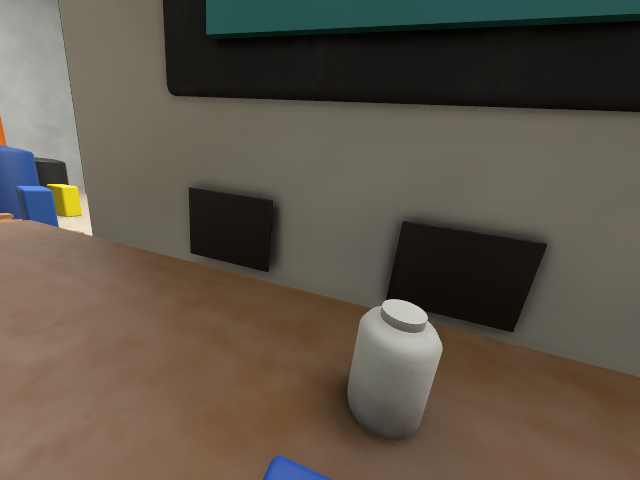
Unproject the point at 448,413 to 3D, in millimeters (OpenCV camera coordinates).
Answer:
(92, 124, 165)

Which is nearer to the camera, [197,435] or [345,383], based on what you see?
[197,435]

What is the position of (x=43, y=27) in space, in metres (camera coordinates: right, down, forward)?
(-6.299, -4.841, 5.245)

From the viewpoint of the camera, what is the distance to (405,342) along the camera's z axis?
0.430 feet

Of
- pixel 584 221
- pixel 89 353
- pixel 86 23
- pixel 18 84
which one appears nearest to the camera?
pixel 89 353

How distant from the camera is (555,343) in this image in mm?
295

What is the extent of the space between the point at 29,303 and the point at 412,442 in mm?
357

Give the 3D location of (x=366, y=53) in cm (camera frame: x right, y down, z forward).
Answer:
(5.6, -22.5, 27.7)

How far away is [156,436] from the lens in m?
0.130

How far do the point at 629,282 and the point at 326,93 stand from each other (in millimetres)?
419

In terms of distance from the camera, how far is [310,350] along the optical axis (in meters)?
0.209

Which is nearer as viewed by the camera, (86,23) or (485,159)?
(485,159)

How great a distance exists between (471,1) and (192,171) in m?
0.425

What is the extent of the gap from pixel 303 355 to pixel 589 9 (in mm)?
402

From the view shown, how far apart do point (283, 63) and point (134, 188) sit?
0.366 meters

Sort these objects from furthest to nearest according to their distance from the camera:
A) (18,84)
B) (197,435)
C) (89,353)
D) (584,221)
(18,84) > (584,221) > (89,353) > (197,435)

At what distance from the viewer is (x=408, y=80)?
27.1 centimetres

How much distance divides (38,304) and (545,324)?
56.9 centimetres

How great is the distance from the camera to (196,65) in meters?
0.343

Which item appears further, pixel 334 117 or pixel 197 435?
pixel 334 117

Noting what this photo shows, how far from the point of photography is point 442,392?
182mm

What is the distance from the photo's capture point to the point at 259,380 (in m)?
0.173

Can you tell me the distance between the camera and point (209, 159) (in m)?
0.383
